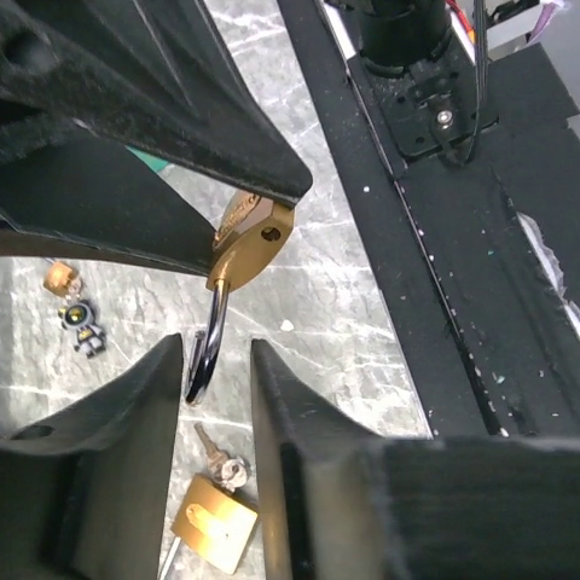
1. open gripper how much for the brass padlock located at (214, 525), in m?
roughly 0.054 m
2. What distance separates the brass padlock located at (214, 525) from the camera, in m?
roughly 0.328 m
